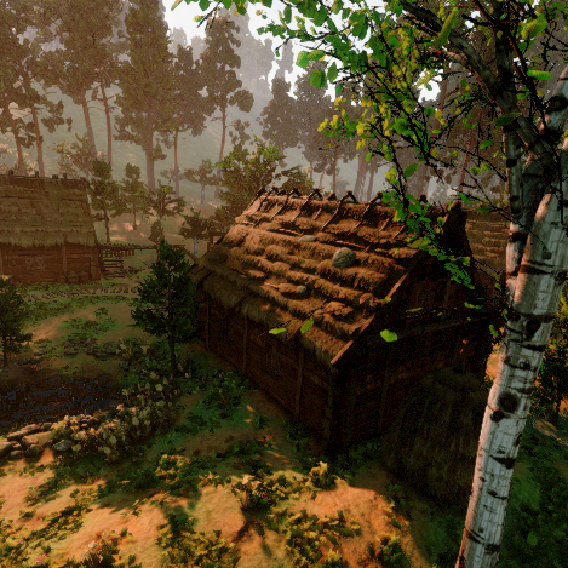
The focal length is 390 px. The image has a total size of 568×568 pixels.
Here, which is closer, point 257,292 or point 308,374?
point 308,374

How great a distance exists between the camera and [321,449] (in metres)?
12.4

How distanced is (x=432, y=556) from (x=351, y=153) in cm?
7042

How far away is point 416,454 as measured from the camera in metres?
9.83

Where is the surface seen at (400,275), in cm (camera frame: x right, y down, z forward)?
(368, -25, 1205)

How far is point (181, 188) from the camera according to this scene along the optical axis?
7958 centimetres

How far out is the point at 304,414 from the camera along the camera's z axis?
13556mm

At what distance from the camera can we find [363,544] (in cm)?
805

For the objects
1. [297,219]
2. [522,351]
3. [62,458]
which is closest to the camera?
[522,351]

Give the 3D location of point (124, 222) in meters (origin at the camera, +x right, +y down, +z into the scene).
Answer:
(-23.36, -8.98, 58.62)

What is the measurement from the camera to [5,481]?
11.9 m

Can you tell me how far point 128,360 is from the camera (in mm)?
19787

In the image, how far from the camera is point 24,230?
2968 centimetres

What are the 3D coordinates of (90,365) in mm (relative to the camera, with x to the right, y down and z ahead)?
(-9749, 4134, 19917)

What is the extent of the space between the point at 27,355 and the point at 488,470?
21616 millimetres

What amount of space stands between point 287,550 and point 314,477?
2.57 metres

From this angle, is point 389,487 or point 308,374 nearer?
point 389,487

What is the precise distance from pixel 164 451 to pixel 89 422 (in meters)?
3.81

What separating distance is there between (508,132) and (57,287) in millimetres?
31460

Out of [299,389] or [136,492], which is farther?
[299,389]

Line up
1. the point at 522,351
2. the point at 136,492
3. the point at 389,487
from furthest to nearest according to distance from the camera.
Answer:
the point at 136,492 > the point at 389,487 > the point at 522,351

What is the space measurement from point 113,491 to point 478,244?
3034cm

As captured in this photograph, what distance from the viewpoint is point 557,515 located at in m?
9.80
